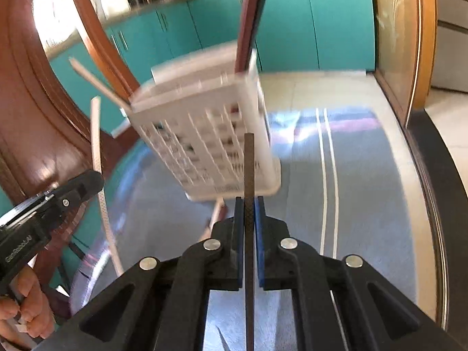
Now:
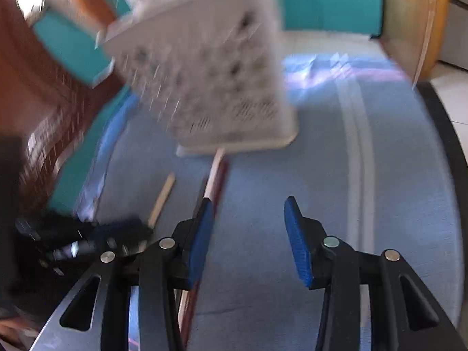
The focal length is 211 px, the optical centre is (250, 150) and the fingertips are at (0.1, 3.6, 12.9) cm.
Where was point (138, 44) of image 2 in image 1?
[154, 120]
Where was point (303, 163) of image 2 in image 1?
[285, 207]
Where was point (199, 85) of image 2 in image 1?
[202, 151]
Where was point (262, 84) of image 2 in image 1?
[250, 151]
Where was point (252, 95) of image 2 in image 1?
[243, 159]
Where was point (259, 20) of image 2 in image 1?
[244, 108]
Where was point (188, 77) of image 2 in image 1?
[193, 145]
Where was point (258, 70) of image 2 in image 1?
[246, 142]
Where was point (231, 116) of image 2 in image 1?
[228, 173]
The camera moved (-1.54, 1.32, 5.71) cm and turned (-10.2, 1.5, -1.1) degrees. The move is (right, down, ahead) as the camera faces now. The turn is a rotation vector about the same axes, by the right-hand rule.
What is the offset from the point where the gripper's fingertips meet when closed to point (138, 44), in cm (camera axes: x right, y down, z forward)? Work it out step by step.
Match in image 1: (154, 120)
Lens distortion: too large to triangulate
Depth ≈ 12.7 cm
Right of the camera ≈ -8.4 cm
Down from the camera ≈ -7.9 cm
From the fingertips = (right, down, depth) - fingertips = (-8.4, -7.9, 12.7) - (0.1, 3.6, 12.9) = (-8.5, -11.5, -0.2) cm
Between the fingers? no
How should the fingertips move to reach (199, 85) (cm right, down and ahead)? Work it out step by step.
Match in image 1: (202, 151)
Lens distortion: too large to triangulate
Depth ≈ 16.0 cm
Right of the camera ≈ -4.1 cm
Down from the camera ≈ -5.2 cm
From the fingertips = (right, down, depth) - fingertips = (-4.1, -5.2, 16.0) - (0.1, 3.6, 12.9) = (-4.2, -8.8, 3.1) cm
Between the fingers? no
